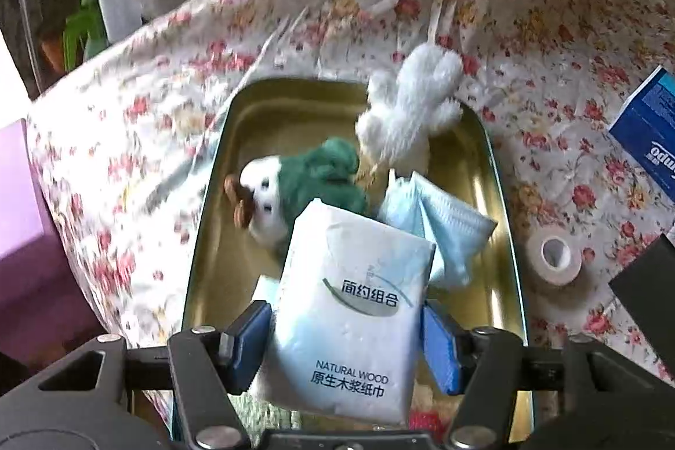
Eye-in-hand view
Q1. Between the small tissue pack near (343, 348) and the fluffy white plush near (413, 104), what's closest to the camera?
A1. the small tissue pack

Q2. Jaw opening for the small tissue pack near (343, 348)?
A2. 4.6 cm

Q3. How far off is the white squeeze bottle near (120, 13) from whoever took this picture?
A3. 54.4 cm

